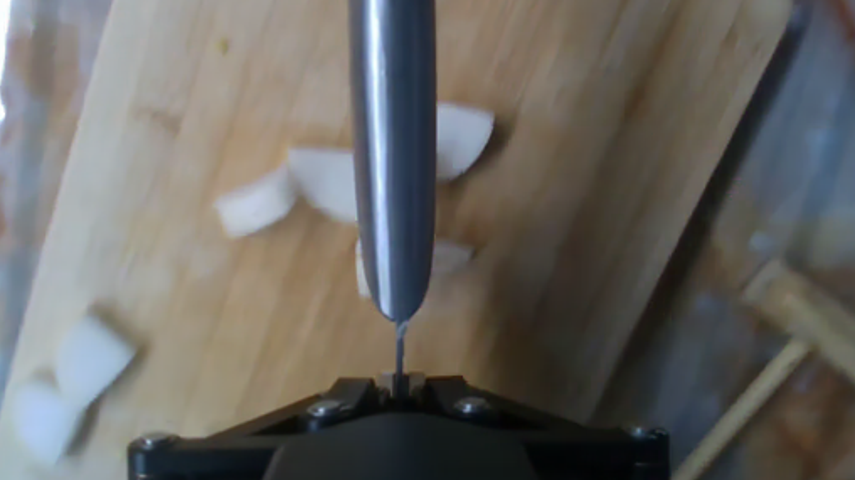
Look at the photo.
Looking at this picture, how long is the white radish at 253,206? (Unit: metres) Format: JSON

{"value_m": 0.031}

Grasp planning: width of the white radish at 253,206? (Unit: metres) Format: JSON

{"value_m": 0.017}

